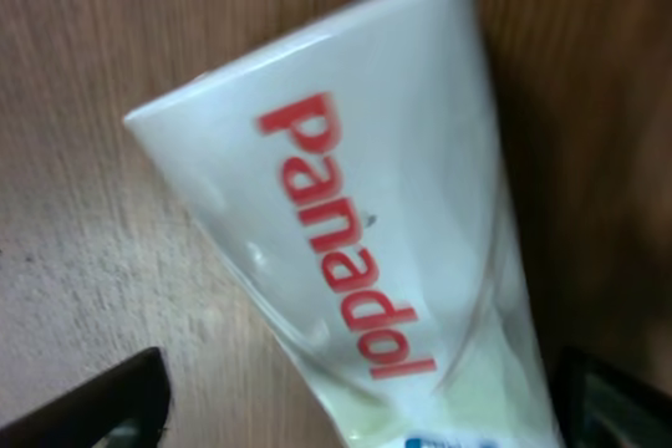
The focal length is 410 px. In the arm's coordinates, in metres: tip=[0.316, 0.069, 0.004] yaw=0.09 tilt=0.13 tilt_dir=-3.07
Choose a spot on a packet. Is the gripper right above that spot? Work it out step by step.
Packet: at (322, 147)
Where the gripper would land: (360, 368)
Error right in the picture ≈ -0.003 m
Error up in the picture ≈ 0.056 m
Picture right, in the arm's axes = (cos(yaw), sin(yaw)) = (cos(0.09), sin(0.09)) = (0.996, 0.090)
Picture up, in the arm's axes = (-sin(yaw), cos(yaw)) = (-0.090, 0.996)
Move = error right × picture right + error up × picture up = -0.003 × (0.996, 0.090) + 0.056 × (-0.090, 0.996) = (-0.008, 0.056) m
New position = tip + move = (0.316, 0.069) + (-0.008, 0.056) = (0.308, 0.125) m
Length of the move = √((-0.008)² + 0.056²) = 0.057 m
Lined up (within 0.02 m)? 0.057 ≥ 0.02, so no
